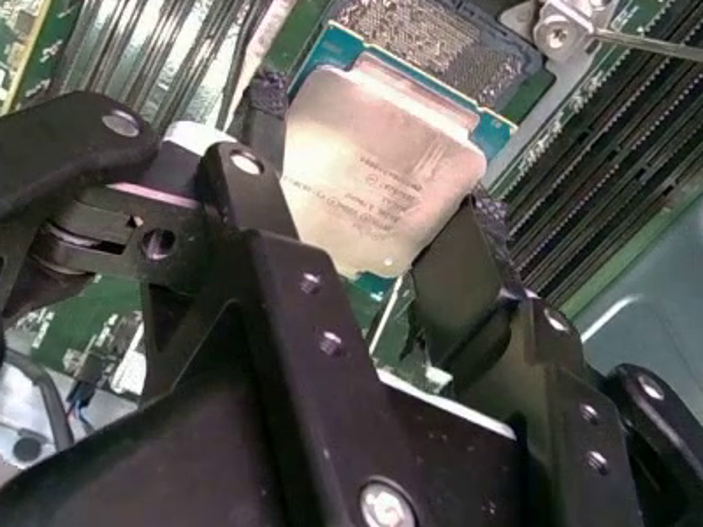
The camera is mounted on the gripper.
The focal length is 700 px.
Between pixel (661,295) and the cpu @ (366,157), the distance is 10.5 centimeters.
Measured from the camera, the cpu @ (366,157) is 14.2 centimeters away.
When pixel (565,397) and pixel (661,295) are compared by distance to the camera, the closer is pixel (565,397).
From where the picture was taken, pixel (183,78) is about 17.2 centimeters away.
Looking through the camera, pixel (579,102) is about 18.0 centimeters away.
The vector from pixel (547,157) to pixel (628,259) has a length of 4.4 centimeters.
